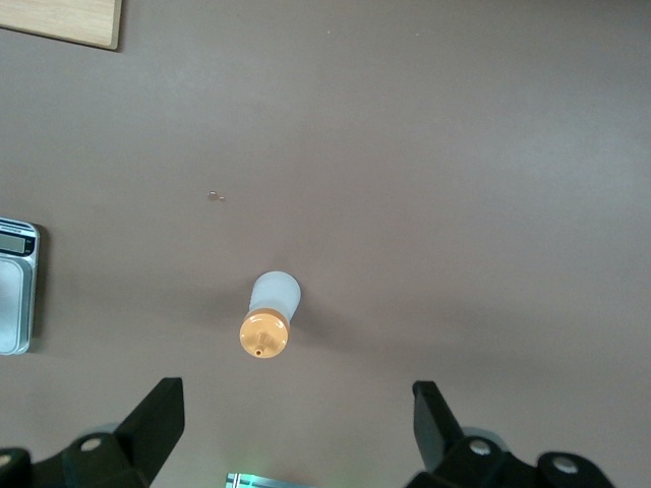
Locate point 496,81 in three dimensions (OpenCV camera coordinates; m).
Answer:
(0.232, -0.226, 0.537)

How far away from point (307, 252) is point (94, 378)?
397 mm

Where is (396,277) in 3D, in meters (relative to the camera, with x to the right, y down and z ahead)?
(0.101, 0.046, 0.585)

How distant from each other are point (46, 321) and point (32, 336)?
34 millimetres

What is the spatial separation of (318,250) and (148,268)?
257 millimetres

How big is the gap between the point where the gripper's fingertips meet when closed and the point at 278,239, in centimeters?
42.3

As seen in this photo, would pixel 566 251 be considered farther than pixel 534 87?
Yes

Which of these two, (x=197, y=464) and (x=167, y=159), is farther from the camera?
(x=197, y=464)

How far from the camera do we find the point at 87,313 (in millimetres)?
598

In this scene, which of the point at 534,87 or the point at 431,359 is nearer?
the point at 534,87

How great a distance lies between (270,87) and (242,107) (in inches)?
1.83

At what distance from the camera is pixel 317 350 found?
0.607 meters

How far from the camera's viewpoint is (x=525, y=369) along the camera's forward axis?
2.001 feet

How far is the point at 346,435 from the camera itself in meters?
0.633

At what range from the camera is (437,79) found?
537 millimetres

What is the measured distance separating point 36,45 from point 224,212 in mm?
337

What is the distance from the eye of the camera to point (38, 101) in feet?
1.784

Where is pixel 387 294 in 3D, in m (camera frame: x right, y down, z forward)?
(0.088, 0.073, 0.590)

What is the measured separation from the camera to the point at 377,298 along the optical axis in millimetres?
591

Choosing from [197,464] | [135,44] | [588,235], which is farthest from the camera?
[197,464]

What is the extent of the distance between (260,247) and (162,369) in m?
0.253

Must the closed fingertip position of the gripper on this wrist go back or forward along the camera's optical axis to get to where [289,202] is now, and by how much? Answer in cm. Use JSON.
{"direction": "forward", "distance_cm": 40.3}

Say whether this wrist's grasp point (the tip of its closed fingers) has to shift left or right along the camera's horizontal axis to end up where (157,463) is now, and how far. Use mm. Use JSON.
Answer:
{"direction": "left", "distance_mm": 44}

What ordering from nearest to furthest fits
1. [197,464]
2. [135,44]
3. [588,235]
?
[135,44] < [588,235] < [197,464]

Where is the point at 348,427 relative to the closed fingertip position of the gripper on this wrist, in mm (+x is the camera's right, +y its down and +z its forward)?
(43, 232, 466)

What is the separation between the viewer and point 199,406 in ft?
2.049

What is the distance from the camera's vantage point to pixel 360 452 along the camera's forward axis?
63.8 centimetres
